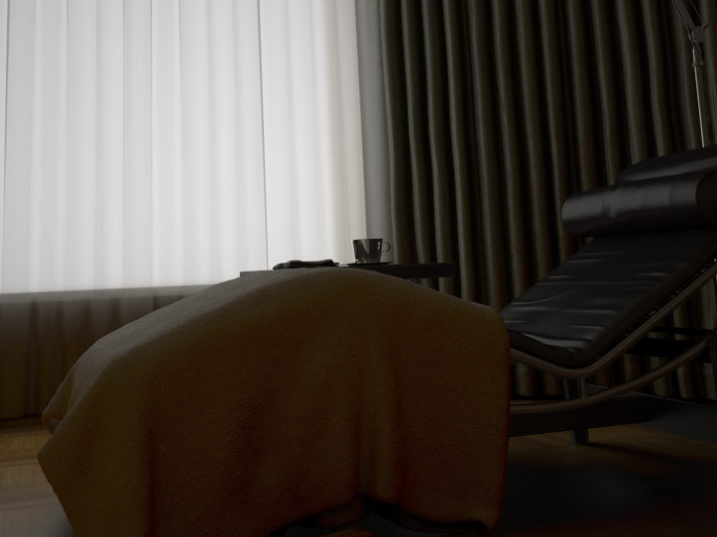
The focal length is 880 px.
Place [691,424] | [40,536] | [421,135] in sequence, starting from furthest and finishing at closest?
[421,135] → [691,424] → [40,536]

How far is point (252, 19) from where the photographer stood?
3.53 m

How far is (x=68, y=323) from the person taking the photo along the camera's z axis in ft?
10.7

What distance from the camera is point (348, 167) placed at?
3.67 metres

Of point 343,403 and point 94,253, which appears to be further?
point 94,253

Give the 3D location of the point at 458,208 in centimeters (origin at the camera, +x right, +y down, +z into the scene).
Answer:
(39, -24, 347)

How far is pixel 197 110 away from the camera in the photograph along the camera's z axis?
3460 millimetres

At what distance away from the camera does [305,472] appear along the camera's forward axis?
5.41 ft

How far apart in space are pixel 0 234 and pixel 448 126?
5.89 feet

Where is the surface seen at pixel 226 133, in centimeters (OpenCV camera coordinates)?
(-54, -55, 351)

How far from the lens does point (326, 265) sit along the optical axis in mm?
2727

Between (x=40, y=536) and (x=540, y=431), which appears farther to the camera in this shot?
(x=540, y=431)

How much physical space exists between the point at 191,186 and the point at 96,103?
0.49 m

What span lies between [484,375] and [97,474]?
74 cm

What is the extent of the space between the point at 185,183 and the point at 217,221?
194 millimetres

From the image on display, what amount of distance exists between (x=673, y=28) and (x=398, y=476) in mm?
2246

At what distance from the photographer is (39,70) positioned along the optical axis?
328 centimetres

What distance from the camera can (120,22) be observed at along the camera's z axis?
3.37 m

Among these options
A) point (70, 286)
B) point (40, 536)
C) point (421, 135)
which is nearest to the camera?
point (40, 536)

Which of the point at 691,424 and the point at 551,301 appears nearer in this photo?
the point at 691,424

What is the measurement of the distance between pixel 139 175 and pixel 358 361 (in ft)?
6.43

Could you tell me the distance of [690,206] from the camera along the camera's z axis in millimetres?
2043

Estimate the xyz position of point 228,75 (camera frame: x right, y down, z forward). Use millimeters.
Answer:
(-533, -788, 3515)
